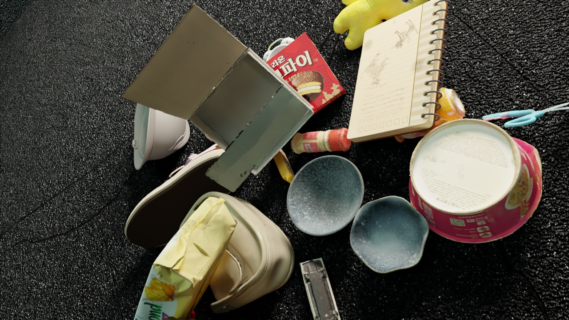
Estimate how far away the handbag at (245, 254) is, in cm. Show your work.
Opposite edges: (208, 192), (249, 303)
True size ≈ 21.1 cm
Apparent size = √((249 − 208)² + (303 − 192)²) = 118 px
Focal length ≈ 410 px
Depth = focal length × true size / apparent size = 410 × 21.1 / 118 = 73.3 cm
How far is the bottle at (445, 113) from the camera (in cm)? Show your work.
Opposite edges: (452, 89), (401, 142)
True size ≈ 11.7 cm
Apparent size = √((452 − 401)² + (142 − 89)²) = 74 px
Depth = focal length × true size / apparent size = 410 × 11.7 / 74 = 64.8 cm
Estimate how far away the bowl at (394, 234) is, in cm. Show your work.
Opposite edges: (349, 234), (428, 234)
True size ≈ 11.5 cm
Apparent size = 428 − 349 = 79 px
Depth = focal length × true size / apparent size = 410 × 11.5 / 79 = 59.7 cm
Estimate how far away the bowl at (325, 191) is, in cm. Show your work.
Opposite edges: (325, 156), (325, 235)
True size ≈ 13.3 cm
Apparent size = 235 − 156 = 79 px
Depth = focal length × true size / apparent size = 410 × 13.3 / 79 = 69.0 cm
